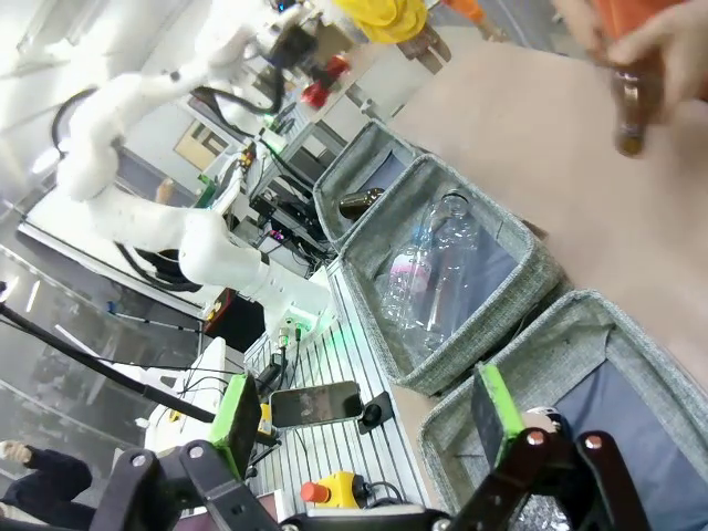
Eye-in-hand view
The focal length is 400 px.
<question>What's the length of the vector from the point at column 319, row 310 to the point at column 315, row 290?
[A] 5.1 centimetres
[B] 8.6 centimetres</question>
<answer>[A] 5.1 centimetres</answer>
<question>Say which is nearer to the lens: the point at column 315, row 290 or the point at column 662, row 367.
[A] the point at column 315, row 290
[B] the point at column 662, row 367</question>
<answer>[B] the point at column 662, row 367</answer>
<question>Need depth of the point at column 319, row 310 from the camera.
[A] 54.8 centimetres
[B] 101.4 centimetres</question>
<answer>[B] 101.4 centimetres</answer>
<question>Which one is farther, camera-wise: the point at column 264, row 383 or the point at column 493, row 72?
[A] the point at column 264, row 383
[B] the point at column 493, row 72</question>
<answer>[A] the point at column 264, row 383</answer>
